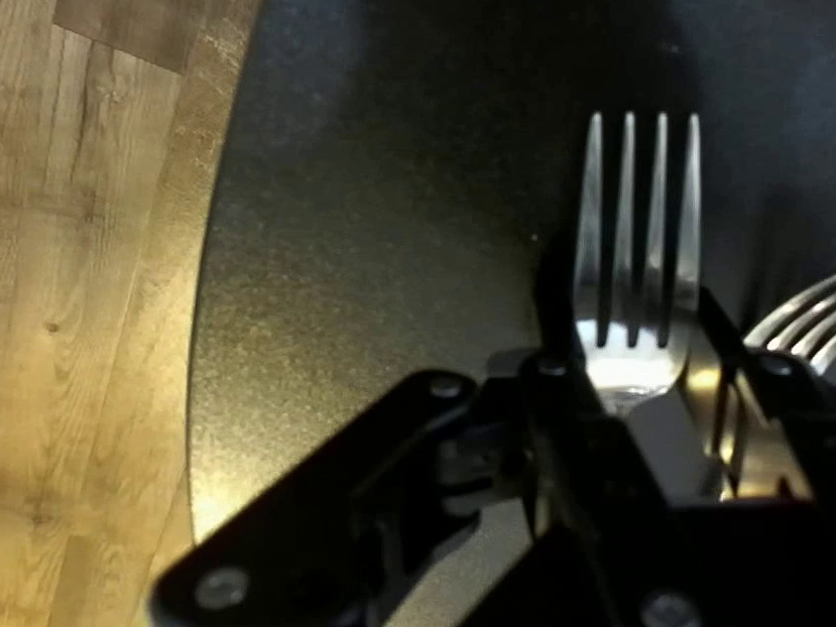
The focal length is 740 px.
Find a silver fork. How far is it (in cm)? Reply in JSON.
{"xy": [634, 354], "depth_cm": 15.7}
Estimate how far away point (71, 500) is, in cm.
129.6
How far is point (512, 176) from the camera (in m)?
0.153
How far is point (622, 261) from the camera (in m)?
0.151
